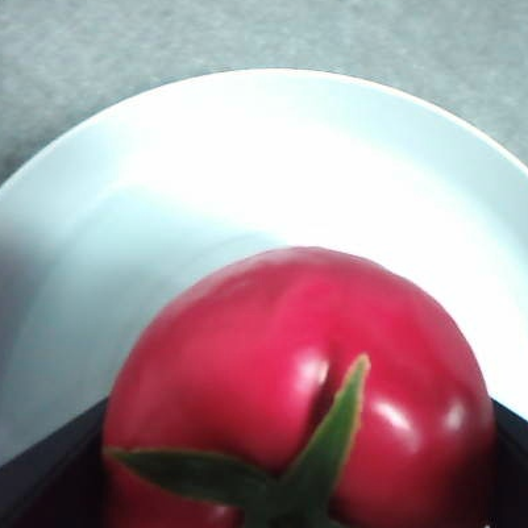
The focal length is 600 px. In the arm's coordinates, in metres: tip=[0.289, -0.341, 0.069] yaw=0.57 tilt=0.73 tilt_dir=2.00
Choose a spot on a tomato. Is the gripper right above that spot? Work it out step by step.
Tomato: at (236, 377)
Where the gripper would land: (301, 409)
Offset right in the image: about -0.014 m
Offset up in the image: about 0.002 m
Image right, in the arm's axes = (cos(yaw), sin(yaw)) = (cos(0.57), sin(0.57)) = (0.842, 0.540)
Image up, in the arm's axes = (-sin(yaw), cos(yaw)) = (-0.540, 0.842)
Move = offset right * image right + offset up * image up = -0.014 * (0.842, 0.540) + 0.002 * (-0.540, 0.842) = (-0.013, -0.006) m
New position = tip + move = (0.289, -0.341) + (-0.013, -0.006) = (0.276, -0.347) m
Length of the move = sqrt((-0.013)^2 + (-0.006)^2) = 0.014 m
Lined up (within 0.02 m)? 0.014 < 0.02, so yes
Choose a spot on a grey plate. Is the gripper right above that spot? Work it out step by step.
Grey plate: at (200, 173)
Where the gripper would land: (301, 409)
Offset right in the image: about -0.025 m
Offset up in the image: about 0.072 m
Image right, in the arm's axes = (cos(yaw), sin(yaw)) = (cos(0.57), sin(0.57)) = (0.842, 0.540)
Image up, in the arm's axes = (-sin(yaw), cos(yaw)) = (-0.540, 0.842)
Move = offset right * image right + offset up * image up = -0.025 * (0.842, 0.540) + 0.072 * (-0.540, 0.842) = (-0.060, 0.047) m
New position = tip + move = (0.289, -0.341) + (-0.060, 0.047) = (0.229, -0.294) m
Length of the move = sqrt((-0.060)^2 + 0.047^2) = 0.076 m
Lined up (within 0.02 m)? 0.076 >= 0.02, so no
